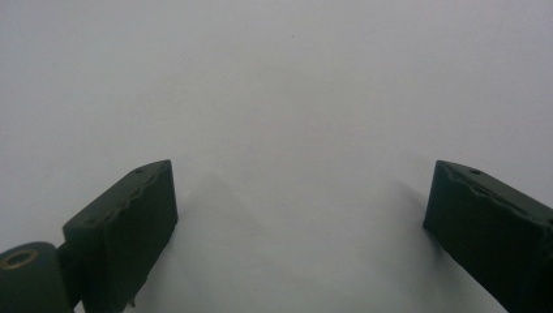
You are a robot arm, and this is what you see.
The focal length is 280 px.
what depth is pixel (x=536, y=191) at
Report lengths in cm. Around 10.4 cm.
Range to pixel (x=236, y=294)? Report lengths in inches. Around 3.5 in.
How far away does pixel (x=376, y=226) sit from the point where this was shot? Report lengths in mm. Around 98 mm.
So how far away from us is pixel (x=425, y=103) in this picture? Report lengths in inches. Around 4.8 in.
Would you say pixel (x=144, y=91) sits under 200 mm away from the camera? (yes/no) Yes.
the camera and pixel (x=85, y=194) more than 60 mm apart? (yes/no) Yes.
